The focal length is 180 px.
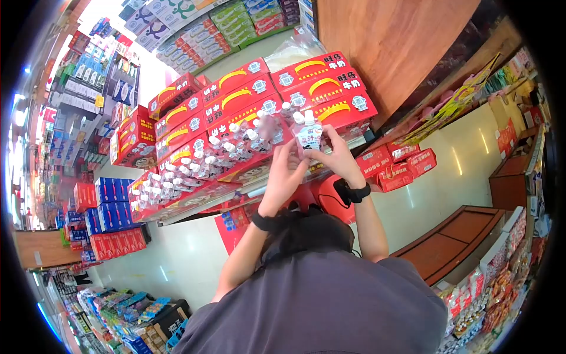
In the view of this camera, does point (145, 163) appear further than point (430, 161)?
No

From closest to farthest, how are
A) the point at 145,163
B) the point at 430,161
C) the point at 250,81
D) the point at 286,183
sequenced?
the point at 286,183 < the point at 250,81 < the point at 145,163 < the point at 430,161

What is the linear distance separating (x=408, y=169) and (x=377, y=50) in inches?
39.49

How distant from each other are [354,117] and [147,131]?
34.12 inches

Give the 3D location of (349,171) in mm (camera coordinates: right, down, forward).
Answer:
(152, -4, 382)

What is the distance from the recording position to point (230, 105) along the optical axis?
57.1 cm

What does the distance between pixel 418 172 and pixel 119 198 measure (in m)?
2.809

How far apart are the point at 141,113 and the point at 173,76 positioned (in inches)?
76.32

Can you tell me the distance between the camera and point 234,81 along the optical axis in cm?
57.8

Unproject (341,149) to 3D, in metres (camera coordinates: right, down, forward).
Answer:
(0.131, -0.052, 0.381)

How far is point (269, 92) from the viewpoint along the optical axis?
54.6 cm

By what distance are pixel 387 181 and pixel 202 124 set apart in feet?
3.766

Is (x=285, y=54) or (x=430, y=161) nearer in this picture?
(x=285, y=54)

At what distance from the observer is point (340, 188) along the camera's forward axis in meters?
0.439

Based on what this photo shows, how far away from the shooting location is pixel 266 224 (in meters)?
0.380

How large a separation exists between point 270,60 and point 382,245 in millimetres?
862

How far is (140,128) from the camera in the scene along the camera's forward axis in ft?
2.017

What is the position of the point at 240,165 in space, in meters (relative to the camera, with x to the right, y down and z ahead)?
(-0.123, -0.025, 0.542)

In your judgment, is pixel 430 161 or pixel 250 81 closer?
pixel 250 81

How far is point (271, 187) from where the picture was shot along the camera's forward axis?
0.385 m

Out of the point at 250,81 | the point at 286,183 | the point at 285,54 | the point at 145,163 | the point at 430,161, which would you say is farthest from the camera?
the point at 430,161

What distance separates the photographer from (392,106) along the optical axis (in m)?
0.457

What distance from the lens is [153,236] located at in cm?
342.2
